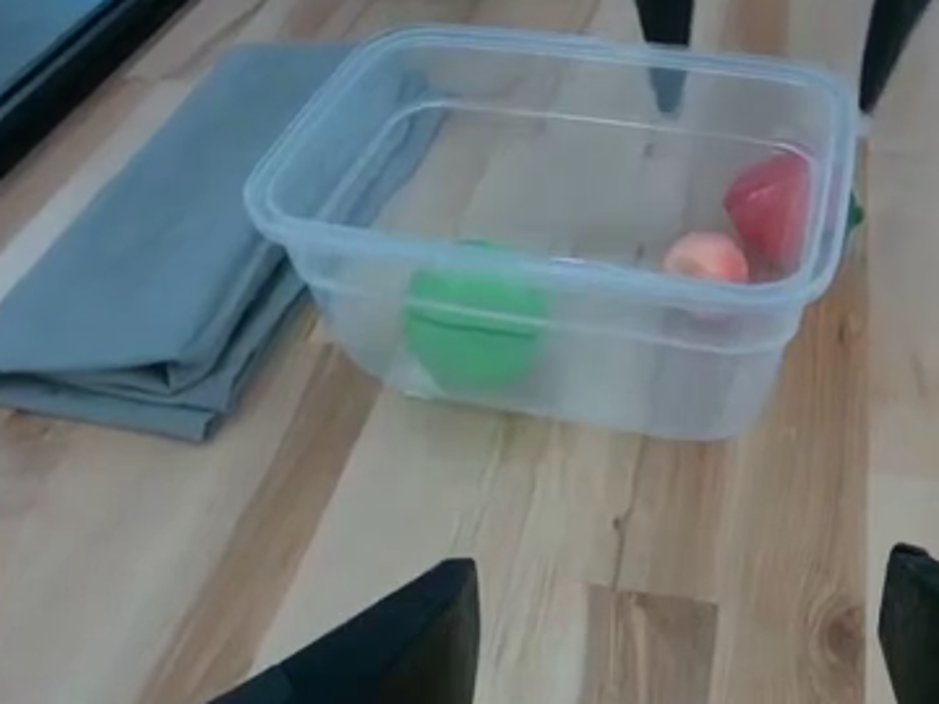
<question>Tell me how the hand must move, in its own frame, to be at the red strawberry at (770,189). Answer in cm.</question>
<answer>Right: 5.4 centimeters / up: 3.8 centimeters / forward: 22.9 centimeters</answer>
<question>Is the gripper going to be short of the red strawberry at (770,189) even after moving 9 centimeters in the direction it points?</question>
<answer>Yes</answer>
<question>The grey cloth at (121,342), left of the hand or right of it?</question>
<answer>Left</answer>
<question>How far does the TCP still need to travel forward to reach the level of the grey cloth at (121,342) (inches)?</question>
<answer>7.7 inches</answer>
